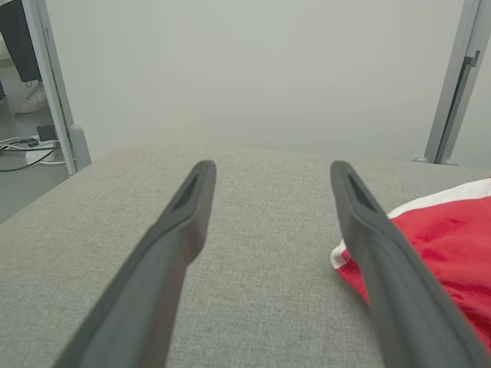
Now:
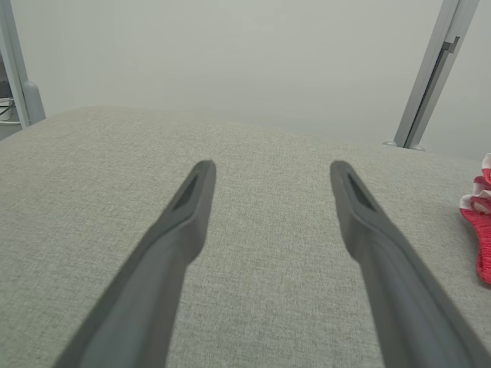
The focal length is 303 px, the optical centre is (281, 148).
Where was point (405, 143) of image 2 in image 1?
[436, 159]
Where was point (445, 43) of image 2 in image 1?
[466, 58]
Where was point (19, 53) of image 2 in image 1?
[66, 99]
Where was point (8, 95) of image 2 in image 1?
[53, 137]
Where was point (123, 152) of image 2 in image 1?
[175, 186]
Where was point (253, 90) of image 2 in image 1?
[281, 118]
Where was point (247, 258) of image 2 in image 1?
[303, 279]
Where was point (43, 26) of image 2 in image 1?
[87, 74]
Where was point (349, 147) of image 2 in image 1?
[383, 168]
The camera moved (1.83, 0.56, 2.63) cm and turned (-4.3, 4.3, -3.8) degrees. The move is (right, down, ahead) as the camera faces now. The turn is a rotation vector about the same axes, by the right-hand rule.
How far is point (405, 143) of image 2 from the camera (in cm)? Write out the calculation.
Same point in image 1: (436, 159)
Lens distortion: small
Without the rotation = (436, 159) rotated by (4.3, -4.3, 3.8) degrees = (408, 145)
Disparity in x = 408 - 405 = 3 px, too small to triangulate
Depth ≈ 77.3 cm
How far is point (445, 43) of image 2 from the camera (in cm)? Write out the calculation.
Same point in image 1: (466, 58)
Lens distortion: small
Without the rotation = (466, 58) rotated by (4.3, -4.3, 3.8) degrees = (446, 49)
Disparity in y = 49 - 43 = 6 px, too small to triangulate
Depth ≈ 65.7 cm
